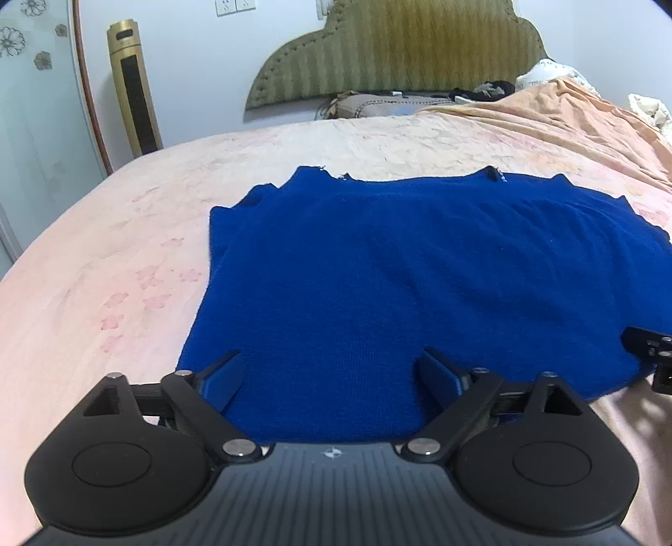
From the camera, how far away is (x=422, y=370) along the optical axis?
13.5 centimetres

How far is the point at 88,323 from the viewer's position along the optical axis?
188mm

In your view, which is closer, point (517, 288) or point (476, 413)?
point (476, 413)

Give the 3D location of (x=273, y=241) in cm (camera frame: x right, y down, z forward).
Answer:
(-4.0, -2.5, 21.2)

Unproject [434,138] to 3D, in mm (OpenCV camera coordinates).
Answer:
(170, -234, 469)

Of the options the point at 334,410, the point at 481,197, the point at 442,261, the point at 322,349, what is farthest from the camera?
the point at 481,197

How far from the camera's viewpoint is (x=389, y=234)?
0.206 meters

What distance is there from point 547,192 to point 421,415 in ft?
0.960

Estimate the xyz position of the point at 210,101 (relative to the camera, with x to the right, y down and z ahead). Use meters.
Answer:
(-0.542, -0.792, 1.165)

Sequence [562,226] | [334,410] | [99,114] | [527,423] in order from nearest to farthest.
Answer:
[527,423], [334,410], [562,226], [99,114]

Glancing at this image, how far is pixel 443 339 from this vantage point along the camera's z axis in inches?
5.93

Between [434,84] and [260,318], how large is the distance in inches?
63.93

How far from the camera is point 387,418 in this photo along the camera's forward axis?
12.4 cm

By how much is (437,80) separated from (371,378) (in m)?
1.648

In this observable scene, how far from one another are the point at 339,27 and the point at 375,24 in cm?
17.1

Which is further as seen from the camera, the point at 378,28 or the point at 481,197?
the point at 378,28

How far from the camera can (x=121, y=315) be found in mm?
193

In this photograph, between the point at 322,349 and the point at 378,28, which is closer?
the point at 322,349

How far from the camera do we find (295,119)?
51.80 inches

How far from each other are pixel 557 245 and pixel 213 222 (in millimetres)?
282

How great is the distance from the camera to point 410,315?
16.3cm

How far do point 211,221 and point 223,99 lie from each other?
1238 millimetres

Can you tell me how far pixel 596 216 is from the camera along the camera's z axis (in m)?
0.207
